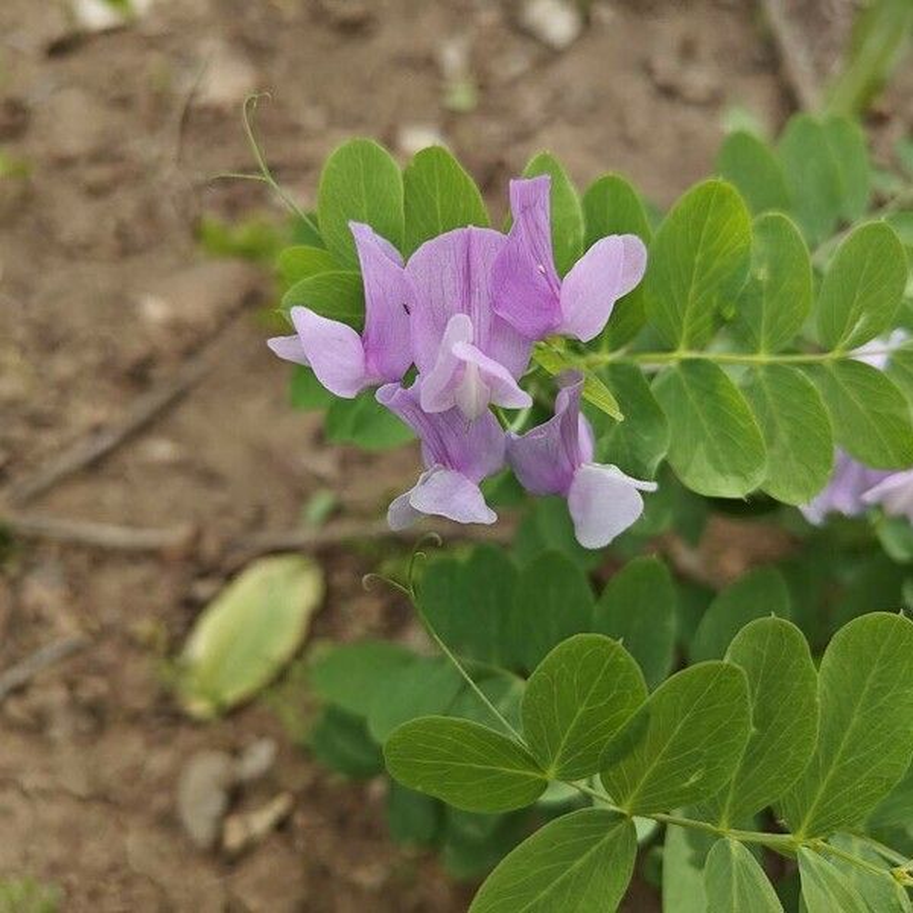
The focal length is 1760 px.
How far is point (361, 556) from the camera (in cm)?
42.1
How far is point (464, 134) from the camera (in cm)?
50.5
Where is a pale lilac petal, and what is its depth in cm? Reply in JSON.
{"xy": [528, 264], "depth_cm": 23.2}
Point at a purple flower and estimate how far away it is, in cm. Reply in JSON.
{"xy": [463, 326], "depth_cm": 22.4}
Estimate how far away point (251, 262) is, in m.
0.459
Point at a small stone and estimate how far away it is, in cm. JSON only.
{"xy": [206, 795], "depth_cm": 38.3}
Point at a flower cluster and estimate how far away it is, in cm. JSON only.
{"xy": [480, 359], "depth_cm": 22.4}
